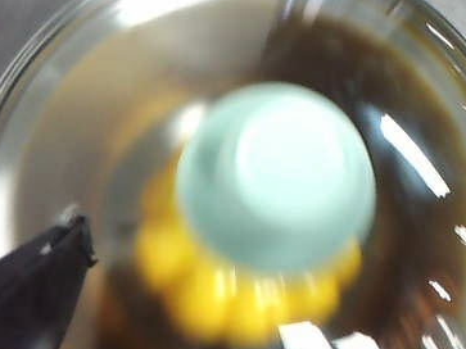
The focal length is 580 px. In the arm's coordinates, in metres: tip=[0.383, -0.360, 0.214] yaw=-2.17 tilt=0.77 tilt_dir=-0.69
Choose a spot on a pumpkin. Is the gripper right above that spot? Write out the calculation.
Pumpkin: at (218, 285)
Spot straight below the gripper: (293, 236)
Gap right in the picture ≈ -0.017 m
Gap up in the picture ≈ -0.008 m
Picture right, in the arm's axes = (cos(yaw), sin(yaw)) = (cos(-2.17), sin(-2.17)) = (-0.564, -0.826)
Picture up, in the arm's axes = (-sin(yaw), cos(yaw)) = (0.826, -0.564)
Move = gap right · picture right + gap up · picture up = -0.017 · (-0.564, -0.826) + (-0.008) · (0.826, -0.564) = (0.003, 0.019) m
New position = tip + move = (0.383, -0.360) + (0.003, 0.019) = (0.386, -0.341) m
Distance to move = √(0.003² + 0.019²) = 0.019 m
Lined up (within 0.02 m)? 0.019 < 0.02, so yes
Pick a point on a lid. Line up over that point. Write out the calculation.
Lid: at (244, 170)
Spot straight below the gripper: (293, 236)
Gap right in the picture ≈ -0.012 m
Gap up in the picture ≈ 0.012 m
Picture right, in the arm's axes = (cos(yaw), sin(yaw)) = (cos(-2.17), sin(-2.17)) = (-0.564, -0.826)
Picture up, in the arm's axes = (-sin(yaw), cos(yaw)) = (0.826, -0.564)
Move = gap right · picture right + gap up · picture up = -0.012 · (-0.564, -0.826) + 0.012 · (0.826, -0.564) = (0.017, 0.003) m
New position = tip + move = (0.383, -0.360) + (0.017, 0.003) = (0.400, -0.357) m
Distance to move = √(0.017² + 0.003²) = 0.017 m
Lined up to begin with (within 0.02 m)? 0.017 < 0.02, so yes
